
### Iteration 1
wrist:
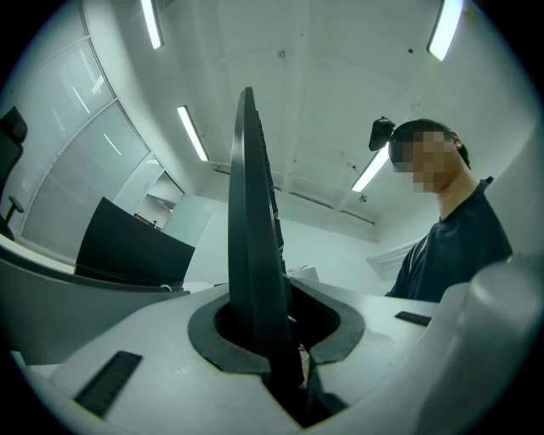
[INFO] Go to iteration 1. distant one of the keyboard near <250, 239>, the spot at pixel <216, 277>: spot at pixel <216, 277>

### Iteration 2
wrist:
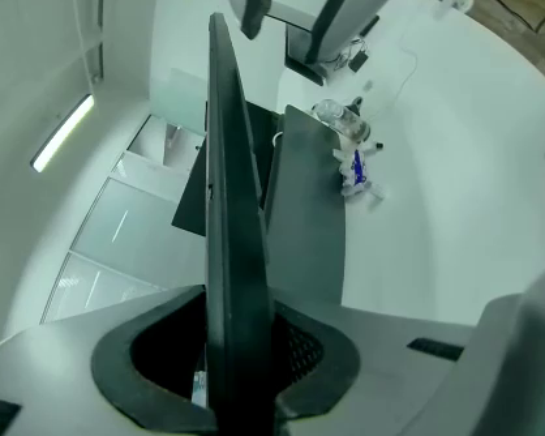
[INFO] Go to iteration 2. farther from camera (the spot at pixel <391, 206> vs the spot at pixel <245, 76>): spot at pixel <245, 76>
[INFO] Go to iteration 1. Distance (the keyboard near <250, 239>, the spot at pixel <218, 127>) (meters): 3.16

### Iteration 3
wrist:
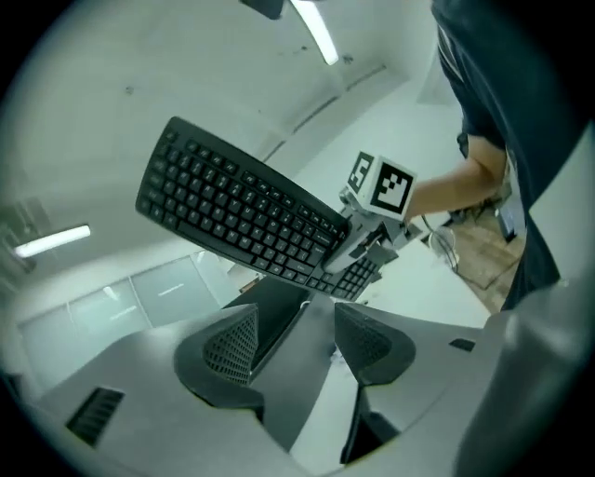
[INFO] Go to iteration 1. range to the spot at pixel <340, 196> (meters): 3.17

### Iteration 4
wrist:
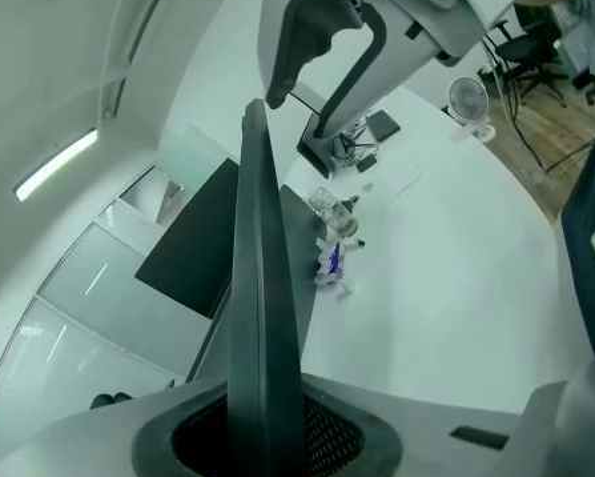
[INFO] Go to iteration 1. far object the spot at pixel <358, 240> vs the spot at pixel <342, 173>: spot at pixel <358, 240>
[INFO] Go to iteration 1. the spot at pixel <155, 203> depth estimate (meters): 2.33
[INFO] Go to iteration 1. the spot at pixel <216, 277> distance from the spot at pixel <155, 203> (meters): 2.14
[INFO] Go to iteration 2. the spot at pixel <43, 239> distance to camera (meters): 1.45
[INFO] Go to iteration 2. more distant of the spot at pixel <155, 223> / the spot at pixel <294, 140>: spot at pixel <155, 223>
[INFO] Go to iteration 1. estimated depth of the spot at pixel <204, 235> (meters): 2.70
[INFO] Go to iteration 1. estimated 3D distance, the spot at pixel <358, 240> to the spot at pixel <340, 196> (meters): 1.27
